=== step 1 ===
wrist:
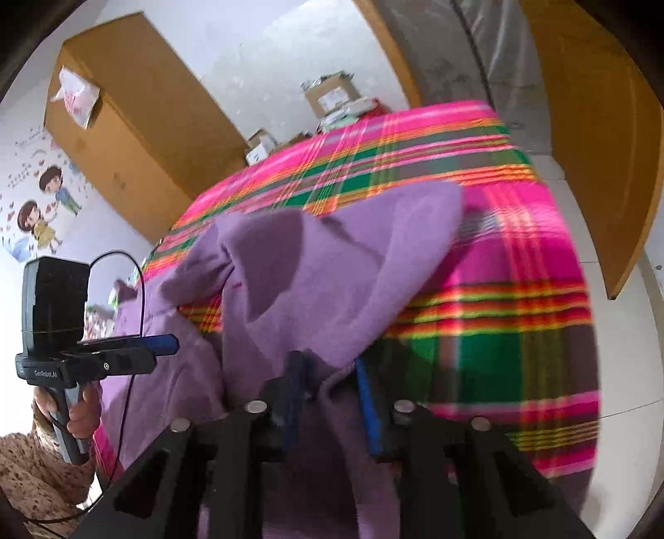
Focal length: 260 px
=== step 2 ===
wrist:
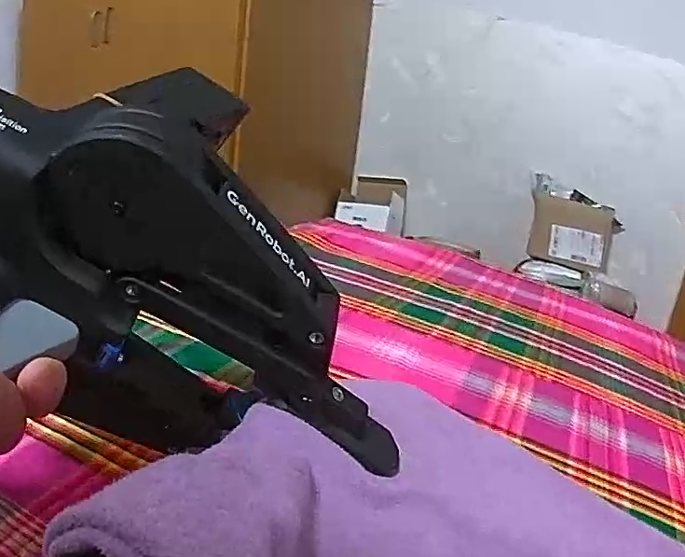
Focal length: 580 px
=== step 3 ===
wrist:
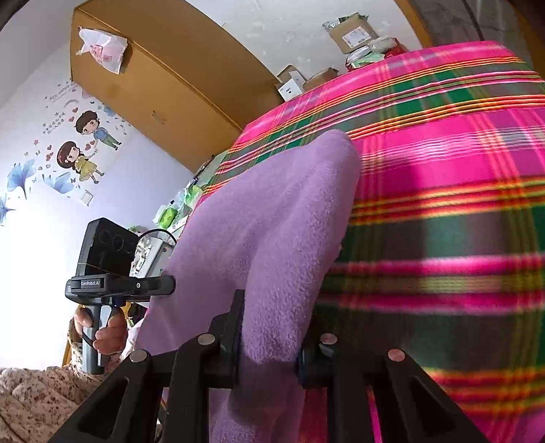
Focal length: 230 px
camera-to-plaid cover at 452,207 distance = 5 in.
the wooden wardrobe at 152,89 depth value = 39 in.
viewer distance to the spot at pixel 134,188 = 57 in.
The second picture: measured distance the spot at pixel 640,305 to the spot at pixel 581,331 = 37 in.
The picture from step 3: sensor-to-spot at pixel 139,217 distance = 58 in.
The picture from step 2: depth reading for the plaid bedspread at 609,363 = 20 in.
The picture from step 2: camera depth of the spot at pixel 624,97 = 50 in.
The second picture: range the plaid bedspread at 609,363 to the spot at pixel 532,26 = 45 in.
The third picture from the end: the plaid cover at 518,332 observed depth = 4 in.
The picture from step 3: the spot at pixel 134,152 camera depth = 57 in.
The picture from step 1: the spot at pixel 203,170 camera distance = 42 in.
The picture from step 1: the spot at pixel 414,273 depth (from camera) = 5 in.
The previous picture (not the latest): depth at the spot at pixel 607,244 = 50 in.
